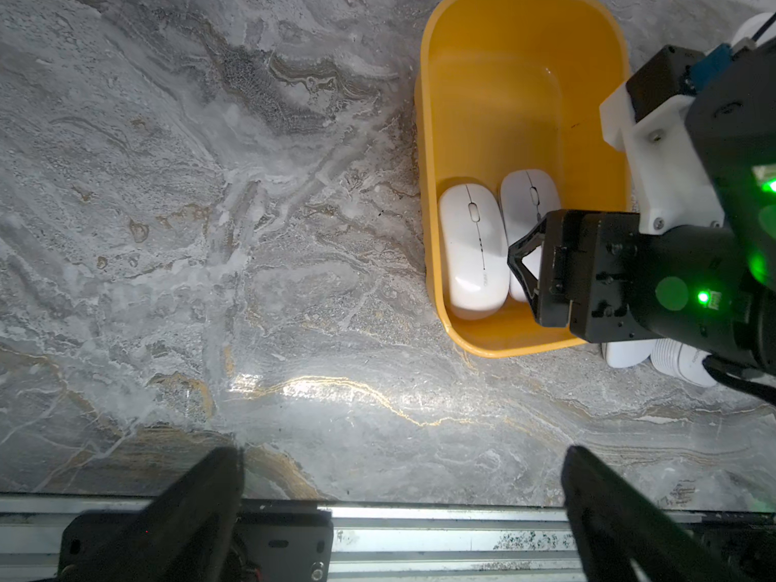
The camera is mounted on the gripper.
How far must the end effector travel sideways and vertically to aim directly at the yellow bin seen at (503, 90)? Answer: 9.0 cm to the right and 8.8 cm up should do it.
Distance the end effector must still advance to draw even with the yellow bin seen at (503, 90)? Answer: 28.2 cm more.
